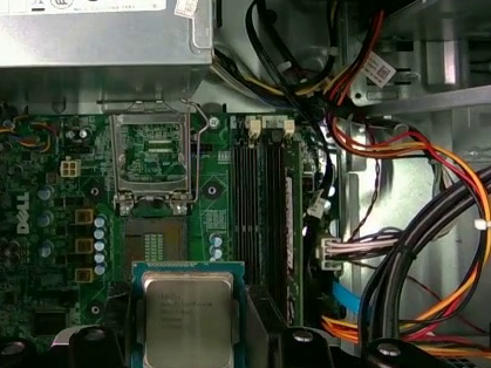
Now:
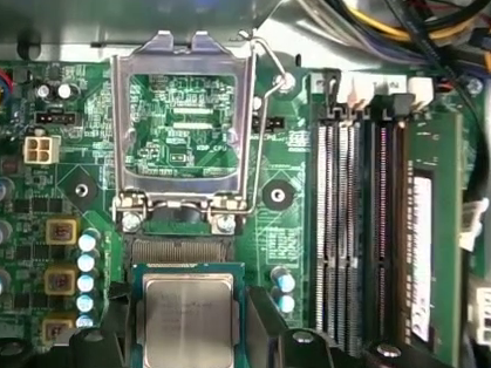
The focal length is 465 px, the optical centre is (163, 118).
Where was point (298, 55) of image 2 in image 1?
[224, 104]
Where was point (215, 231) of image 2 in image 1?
[175, 213]
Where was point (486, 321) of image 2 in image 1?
[326, 257]
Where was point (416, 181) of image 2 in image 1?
[287, 179]
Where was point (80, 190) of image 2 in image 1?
[93, 191]
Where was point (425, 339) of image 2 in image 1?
[292, 268]
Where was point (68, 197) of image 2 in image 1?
[86, 196]
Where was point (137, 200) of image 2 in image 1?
[128, 196]
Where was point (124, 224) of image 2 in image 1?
[121, 211]
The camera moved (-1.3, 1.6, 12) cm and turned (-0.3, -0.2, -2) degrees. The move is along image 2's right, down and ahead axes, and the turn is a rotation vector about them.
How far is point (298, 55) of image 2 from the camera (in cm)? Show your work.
Match in image 1: (224, 104)
Lens distortion: small
Without the rotation = (224, 104) rotated by (0.3, 0.2, 2) degrees = (226, 104)
Shift in x = 226 − 298 = -72 px
Pixels from centre = 226 − 163 = 63 px
Depth = (focal length × move right − pixels from centre × move ahead) ÷ shift = (465 × (-1.3) − 63 × 12) ÷ (-72) = (-604.5 − 756) ÷ (-72) = -1360.5 ÷ (-72) = 18.9 cm
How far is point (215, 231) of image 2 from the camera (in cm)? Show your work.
Match in image 1: (175, 213)
Lens distortion: small
Without the rotation = (175, 213) rotated by (0.3, 0.2, 2) degrees = (173, 211)
Shift in x = 173 − 215 = -42 px
Pixels from centre = 173 − 163 = 10 px
Depth = (focal length × move right − pixels from centre × move ahead) ÷ shift = (465 × (-1.3) − 10 × 12) ÷ (-42) = (-604.5 − 120) ÷ (-42) = -724.5 ÷ (-42) = 17.2 cm
